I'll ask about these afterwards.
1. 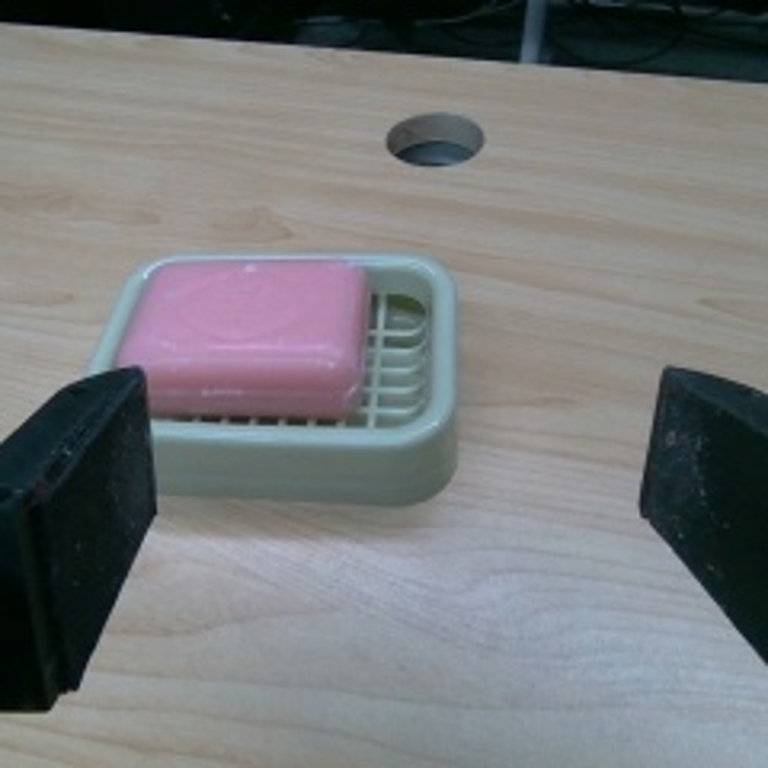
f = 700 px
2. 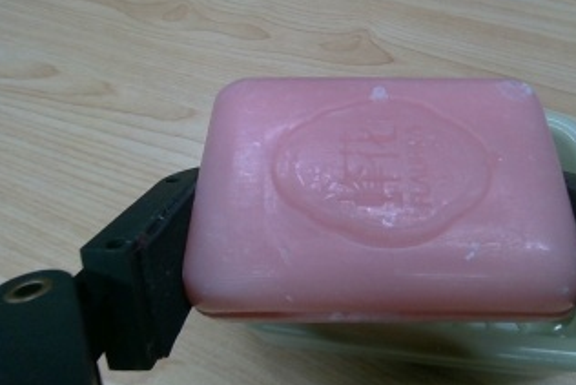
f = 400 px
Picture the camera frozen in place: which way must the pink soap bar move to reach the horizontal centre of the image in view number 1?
Right.
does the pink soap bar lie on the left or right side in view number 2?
Right.
